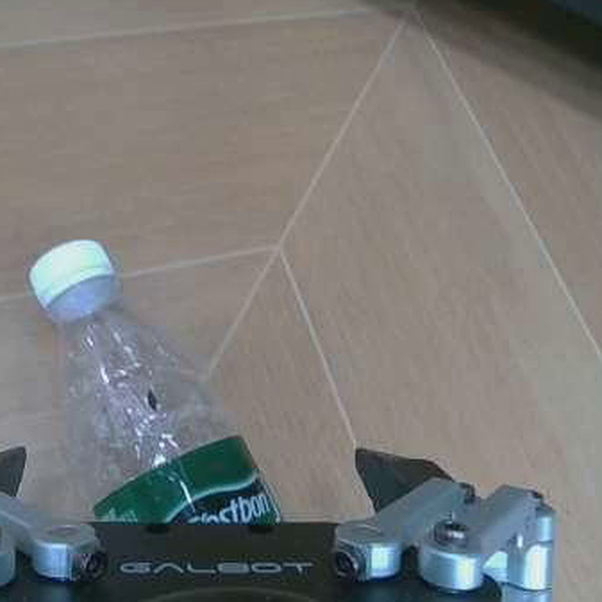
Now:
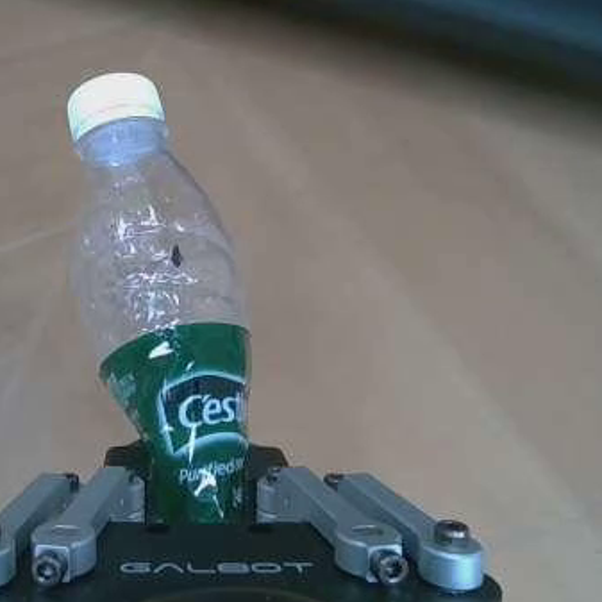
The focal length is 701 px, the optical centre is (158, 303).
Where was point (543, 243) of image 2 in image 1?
out of view
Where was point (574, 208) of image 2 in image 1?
out of view
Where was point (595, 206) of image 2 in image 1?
out of view
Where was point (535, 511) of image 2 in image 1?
out of view
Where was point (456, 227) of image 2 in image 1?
out of view
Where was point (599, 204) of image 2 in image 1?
out of view
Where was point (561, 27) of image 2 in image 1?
out of view
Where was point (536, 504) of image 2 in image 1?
out of view
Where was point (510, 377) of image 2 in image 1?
out of view
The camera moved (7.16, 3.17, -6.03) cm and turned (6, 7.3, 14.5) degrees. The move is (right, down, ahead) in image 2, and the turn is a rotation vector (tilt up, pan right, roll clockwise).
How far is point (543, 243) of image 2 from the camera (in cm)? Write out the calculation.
In image 1: out of view, so can't triangulate
Depth by eye: about 42.6 cm
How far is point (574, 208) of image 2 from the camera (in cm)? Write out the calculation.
In image 1: out of view, so can't triangulate
Depth by eye: about 44.8 cm
